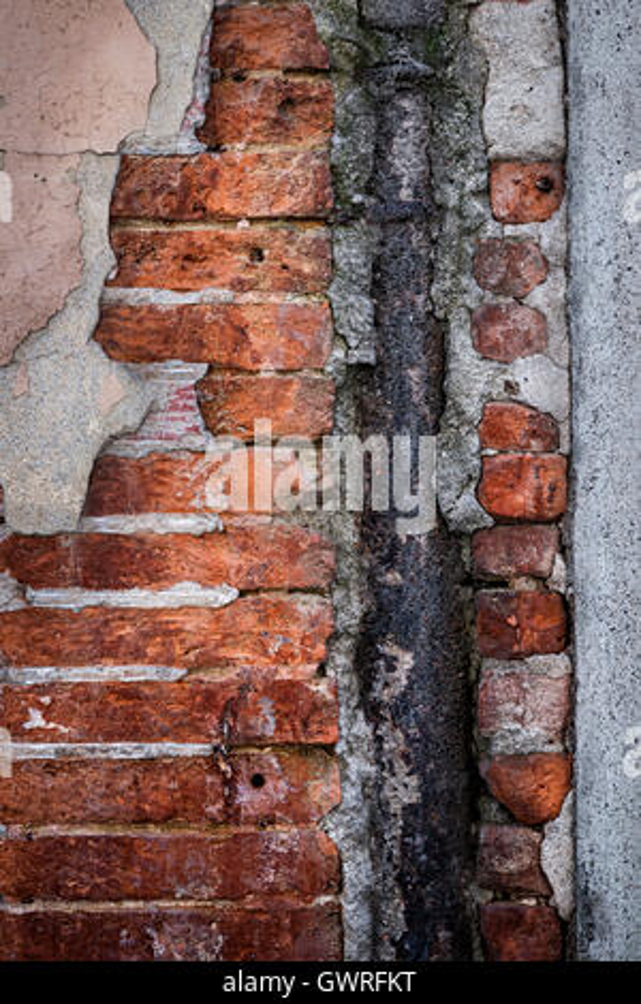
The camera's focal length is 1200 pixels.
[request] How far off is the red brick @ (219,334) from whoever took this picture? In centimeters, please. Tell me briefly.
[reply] The distance from the camera to the red brick @ (219,334) is 111.0 cm.
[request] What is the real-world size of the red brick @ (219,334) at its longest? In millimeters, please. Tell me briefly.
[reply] The span of the red brick @ (219,334) along its longest direction is 215 mm.
